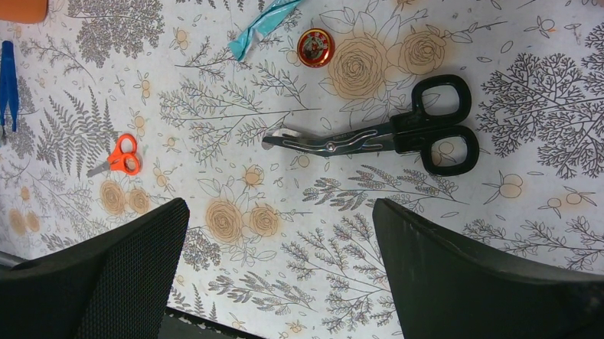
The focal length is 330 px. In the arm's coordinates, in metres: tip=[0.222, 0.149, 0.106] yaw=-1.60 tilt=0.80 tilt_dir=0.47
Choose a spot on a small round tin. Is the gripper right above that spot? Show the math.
Small round tin: pixel (316, 41)
Spot straight below the gripper: (345, 165)
Gap right in the picture ≈ -0.020 m
Gap up in the picture ≈ 0.085 m
Picture right, in the arm's axes = (cos(yaw), sin(yaw)) = (cos(-1.60), sin(-1.60)) = (-0.029, -1.000)
Picture up, in the arm's axes = (-sin(yaw), cos(yaw)) = (1.000, -0.029)
Move = gap right × picture right + gap up × picture up = -0.020 × (-0.029, -1.000) + 0.085 × (1.000, -0.029) = (0.086, 0.018) m
Target = tip + move = (0.222, 0.149) + (0.086, 0.018) = (0.308, 0.167) m
Distance to move = √(0.086² + 0.018²) = 0.088 m
Lined up (within 0.02 m)? 0.088 ≥ 0.02, so no
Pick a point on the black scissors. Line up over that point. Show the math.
Black scissors: pixel (416, 128)
Spot straight below the gripper: (345, 165)
Gap right in the picture ≈ 0.047 m
Gap up in the picture ≈ 0.029 m
Picture right, in the arm's axes = (cos(yaw), sin(yaw)) = (cos(-1.60), sin(-1.60)) = (-0.029, -1.000)
Picture up, in the arm's axes = (-sin(yaw), cos(yaw)) = (1.000, -0.029)
Move = gap right × picture right + gap up × picture up = 0.047 × (-0.029, -1.000) + 0.029 × (1.000, -0.029) = (0.028, -0.048) m
Target = tip + move = (0.222, 0.149) + (0.028, -0.048) = (0.250, 0.101) m
Distance to move = √(0.028² + (-0.048)²) = 0.056 m
Lined up before moving (within 0.02 m)? 0.056 ≥ 0.02, so no
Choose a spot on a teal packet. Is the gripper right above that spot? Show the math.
Teal packet: pixel (269, 19)
Spot straight below the gripper: (345, 165)
Gap right in the picture ≈ -0.054 m
Gap up in the picture ≈ 0.103 m
Picture right, in the arm's axes = (cos(yaw), sin(yaw)) = (cos(-1.60), sin(-1.60)) = (-0.029, -1.000)
Picture up, in the arm's axes = (-sin(yaw), cos(yaw)) = (1.000, -0.029)
Move = gap right × picture right + gap up × picture up = -0.054 × (-0.029, -1.000) + 0.103 × (1.000, -0.029) = (0.105, 0.051) m
Target = tip + move = (0.222, 0.149) + (0.105, 0.051) = (0.327, 0.200) m
Distance to move = √(0.105² + 0.051²) = 0.117 m
Lined up (within 0.02 m)? 0.117 ≥ 0.02, so no
